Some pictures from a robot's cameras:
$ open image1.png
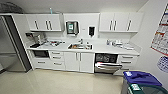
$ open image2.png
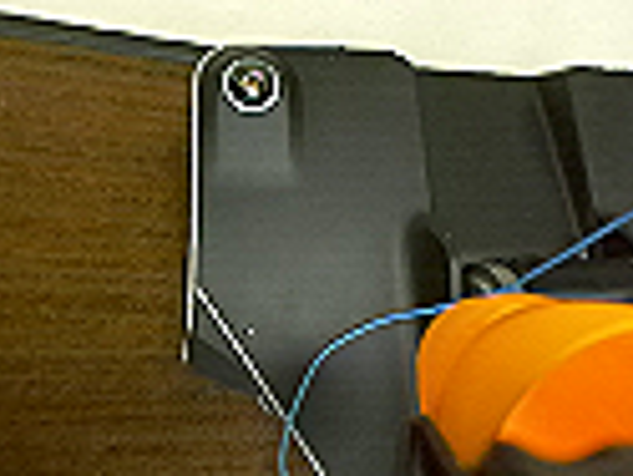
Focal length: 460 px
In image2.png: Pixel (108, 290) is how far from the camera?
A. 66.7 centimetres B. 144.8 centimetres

A

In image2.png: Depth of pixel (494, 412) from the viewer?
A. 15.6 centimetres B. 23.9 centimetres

A

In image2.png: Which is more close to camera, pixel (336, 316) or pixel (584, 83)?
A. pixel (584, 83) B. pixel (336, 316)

B

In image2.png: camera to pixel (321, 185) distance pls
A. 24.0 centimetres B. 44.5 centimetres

B

